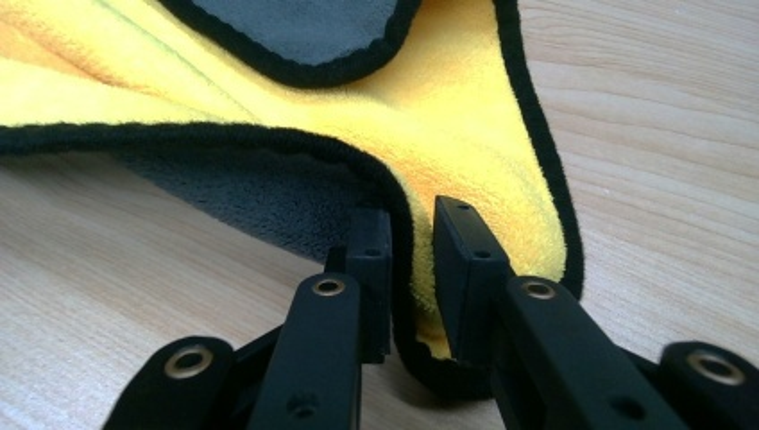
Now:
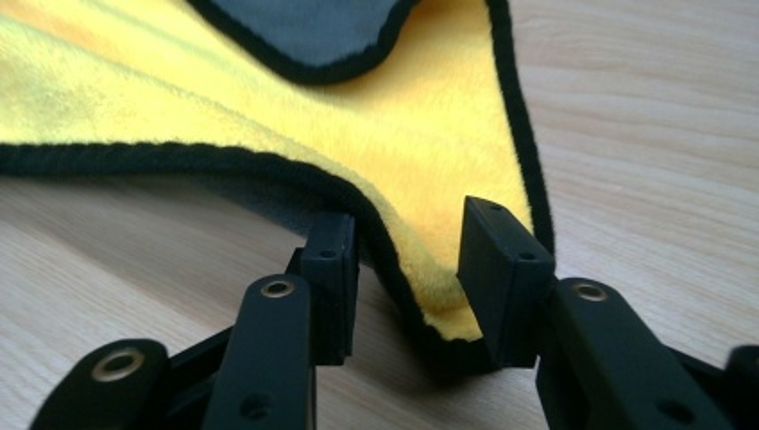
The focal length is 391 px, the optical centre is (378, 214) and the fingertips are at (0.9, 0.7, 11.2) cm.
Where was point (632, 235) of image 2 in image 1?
[619, 242]
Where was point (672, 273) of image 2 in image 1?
[658, 283]
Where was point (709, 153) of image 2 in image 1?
[699, 157]
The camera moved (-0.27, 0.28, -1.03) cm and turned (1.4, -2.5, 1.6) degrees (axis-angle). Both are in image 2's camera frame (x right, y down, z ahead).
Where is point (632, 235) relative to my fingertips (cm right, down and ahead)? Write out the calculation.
In image 1: (619, 242)
Lens distortion: small
With the camera's turn undone = (619, 242) rotated by (-1.4, 2.5, -1.6) degrees = (645, 245)
Disparity in x = 645 - 632 = 13 px
Pixels from centre = 645 - 378 = 267 px
Depth = (focal length × move right - pixels from centre × move ahead) / disparity = (391 × (-0.27) - 267 × (-1.03)) / 13 = (-105.57 - (-275.01)) / 13 = 169.44 / 13 = 13.0 cm
Right of the camera = (x - centre x) × depth / focal length = (632 - 378) × 13.0 / 391 = 8.4 cm
Down from the camera = (y - centre y) × depth / focal length = (235 - 214) × 13.0 / 391 = 0.7 cm
From the fingertips = (right, down, depth) - fingertips = (8.4, 0.7, 13.0) - (0.9, 0.7, 11.2) = (7.5, 0.0, 1.8) cm
Is that point where the fingertips would close? no
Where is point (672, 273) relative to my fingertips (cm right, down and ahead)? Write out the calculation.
In image 1: (658, 283)
Lens distortion: small
With the camera's turn undone = (658, 283) rotated by (-1.4, 2.5, -1.6) degrees = (688, 287)
Disparity in x = 688 - 672 = 16 px
Pixels from centre = 688 - 378 = 310 px
Depth = (focal length × move right - pixels from centre × move ahead) / disparity = (391 × (-0.27) - 310 × (-1.03)) / 16 = (-105.57 - (-319.3)) / 16 = 213.73 / 16 = 13.4 cm
Right of the camera = (x - centre x) × depth / focal length = (672 - 378) × 13.4 / 391 = 10.1 cm
Down from the camera = (y - centre y) × depth / focal length = (273 - 214) × 13.4 / 391 = 2.0 cm
From the fingertips = (right, down, depth) - fingertips = (10.1, 2.0, 13.4) - (0.9, 0.7, 11.2) = (9.2, 1.3, 2.2) cm
Is that point where the fingertips would close? no
